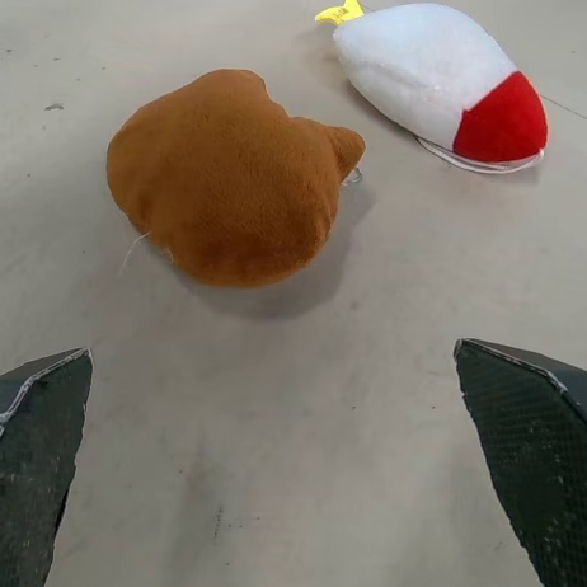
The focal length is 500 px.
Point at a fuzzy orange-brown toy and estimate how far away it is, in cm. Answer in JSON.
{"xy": [229, 181], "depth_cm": 15.9}
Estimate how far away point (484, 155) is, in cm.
22.7
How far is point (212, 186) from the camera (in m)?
0.16
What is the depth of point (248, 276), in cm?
17.1
